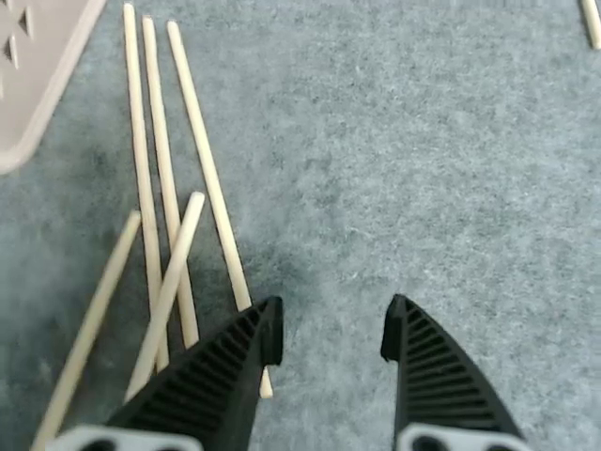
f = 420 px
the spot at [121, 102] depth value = 206 millimetres.
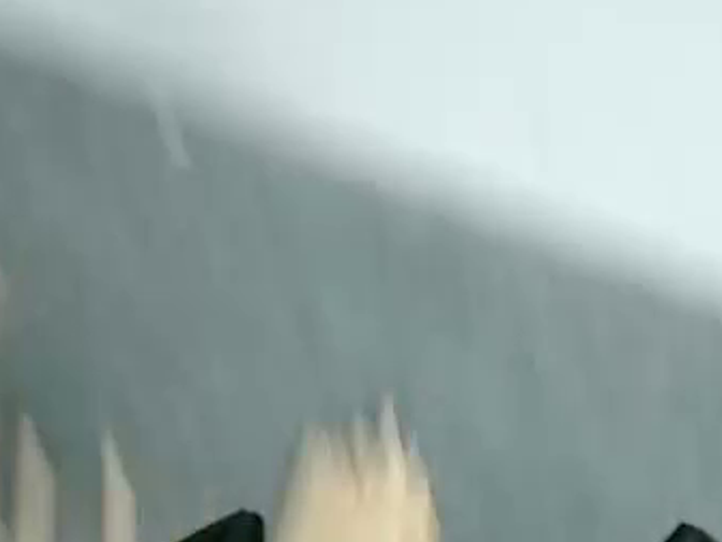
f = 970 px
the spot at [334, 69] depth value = 470 millimetres.
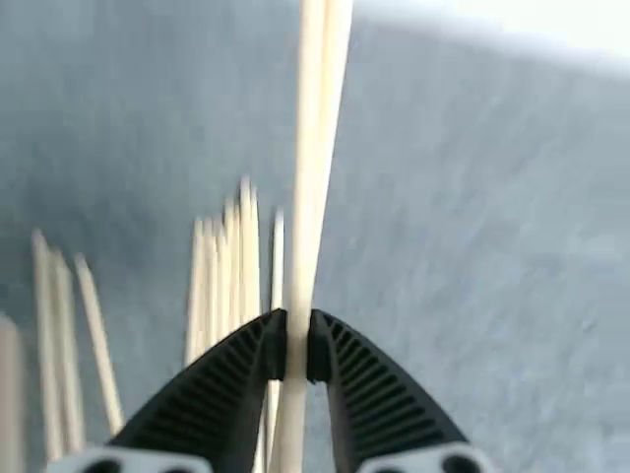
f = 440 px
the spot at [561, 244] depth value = 321 millimetres.
